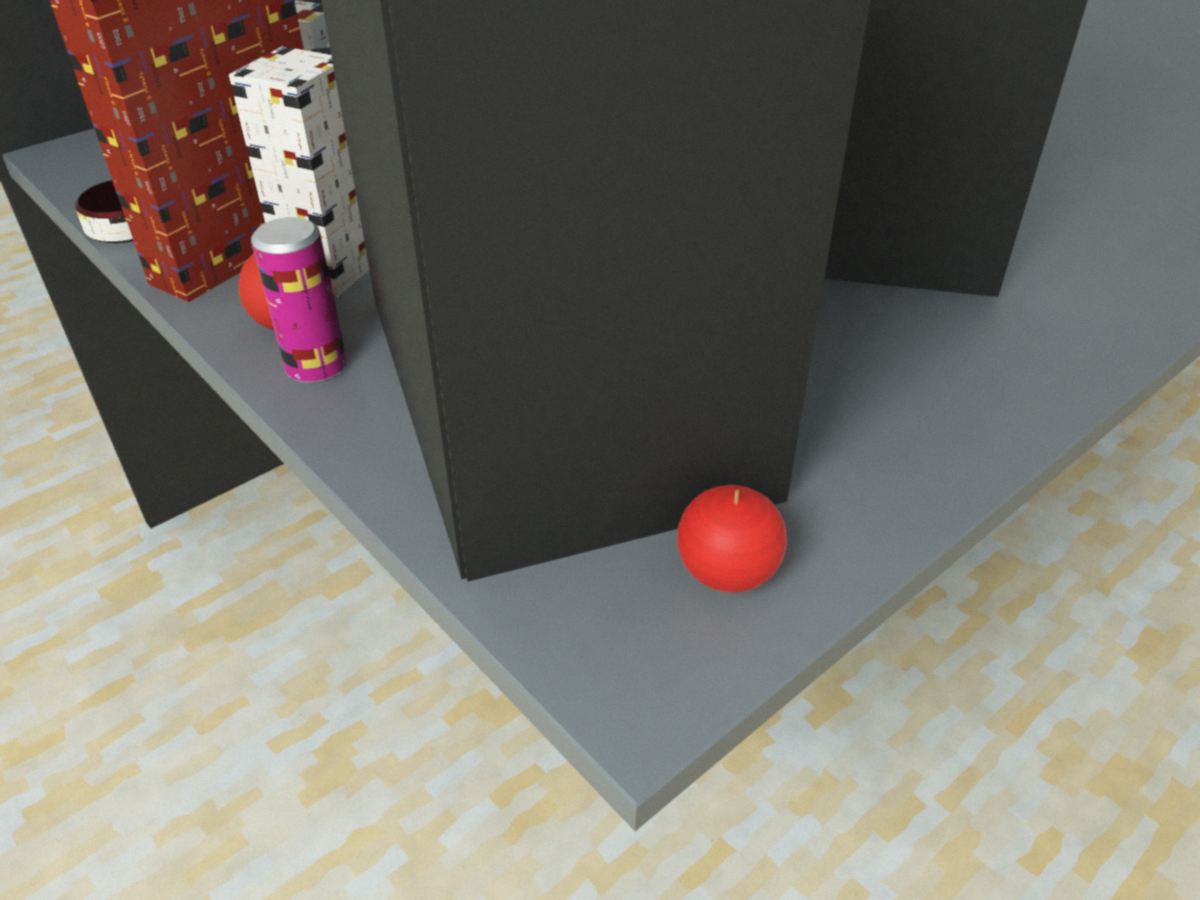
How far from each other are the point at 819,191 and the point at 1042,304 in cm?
47.1

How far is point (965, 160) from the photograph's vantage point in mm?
884

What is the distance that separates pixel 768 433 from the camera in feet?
2.31

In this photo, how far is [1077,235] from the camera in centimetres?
105.4

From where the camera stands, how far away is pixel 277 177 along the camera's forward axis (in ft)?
2.98

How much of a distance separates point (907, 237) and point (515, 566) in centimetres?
50.3

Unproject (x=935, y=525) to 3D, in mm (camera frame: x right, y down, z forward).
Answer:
(245, 55, 738)

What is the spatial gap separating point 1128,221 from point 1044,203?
8.6cm

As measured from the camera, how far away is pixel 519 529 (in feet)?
2.24

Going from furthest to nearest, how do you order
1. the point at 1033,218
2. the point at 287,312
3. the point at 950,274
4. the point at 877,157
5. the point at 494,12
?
the point at 1033,218
the point at 950,274
the point at 877,157
the point at 287,312
the point at 494,12

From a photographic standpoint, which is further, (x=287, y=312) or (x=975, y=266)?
(x=975, y=266)

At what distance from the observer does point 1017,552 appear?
157.5cm

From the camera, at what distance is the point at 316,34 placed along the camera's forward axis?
1094mm

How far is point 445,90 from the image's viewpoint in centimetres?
47.8

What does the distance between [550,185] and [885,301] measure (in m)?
0.53

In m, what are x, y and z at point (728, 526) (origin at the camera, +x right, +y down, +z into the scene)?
(0.083, 0.049, 0.650)

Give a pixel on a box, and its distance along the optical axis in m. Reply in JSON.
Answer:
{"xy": [302, 152], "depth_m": 0.876}

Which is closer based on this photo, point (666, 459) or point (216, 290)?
point (666, 459)
